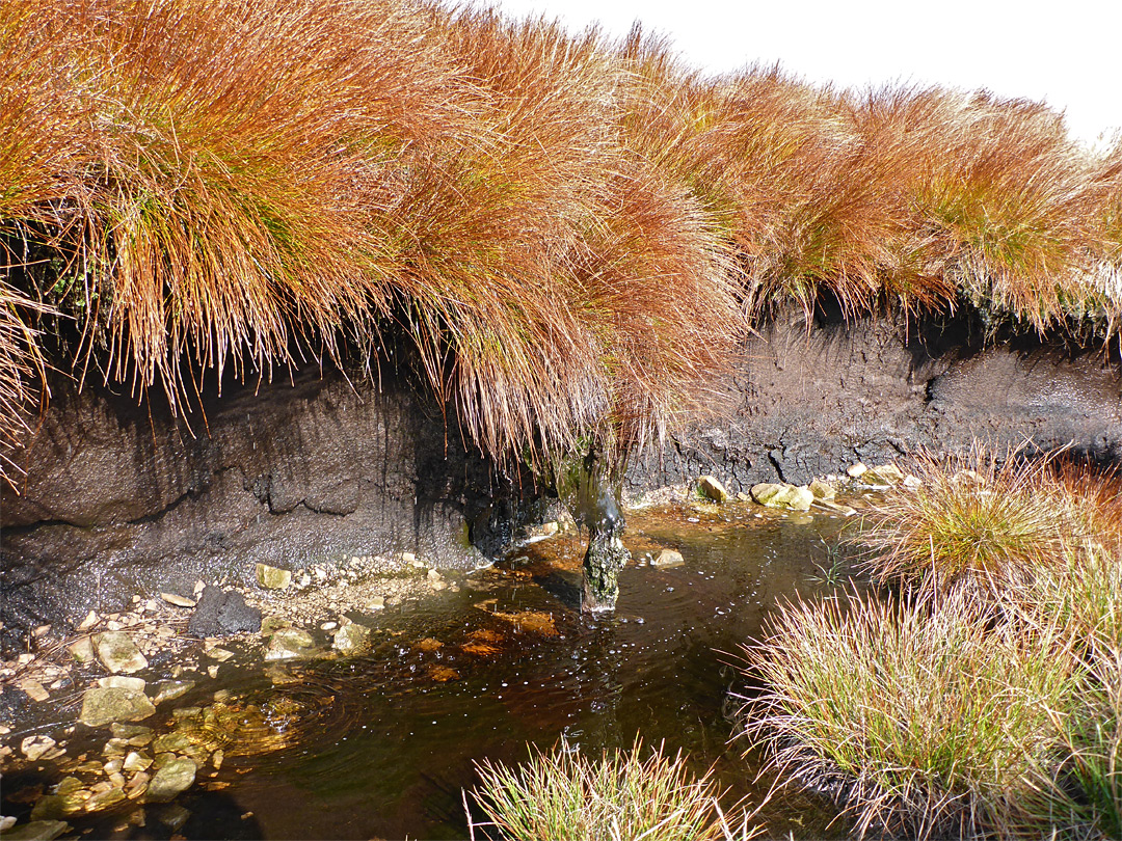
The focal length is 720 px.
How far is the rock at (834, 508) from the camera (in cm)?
593.0
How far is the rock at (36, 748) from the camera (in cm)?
271.7
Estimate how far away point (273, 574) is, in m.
3.980
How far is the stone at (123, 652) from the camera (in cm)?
327.9
